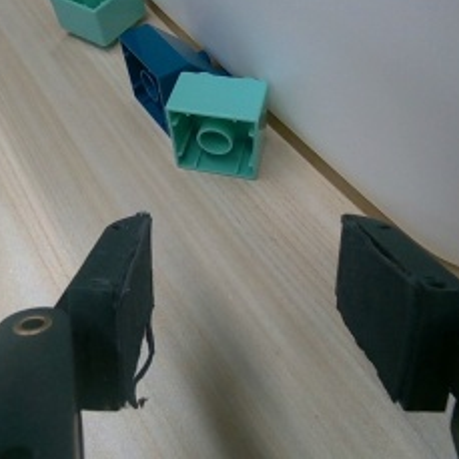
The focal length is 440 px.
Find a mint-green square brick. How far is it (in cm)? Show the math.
Pixel: (97, 3)
Edges: (55, 12), (145, 12)
Apparent span = 145 - 55 = 90 px
True span: about 4.3 cm
Distance from the camera = focal length * true span / apparent span = 440 * 4.3 / 90 = 21.0 cm
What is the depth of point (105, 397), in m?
0.07
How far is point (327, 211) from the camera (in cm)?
15.6
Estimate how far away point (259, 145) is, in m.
0.15
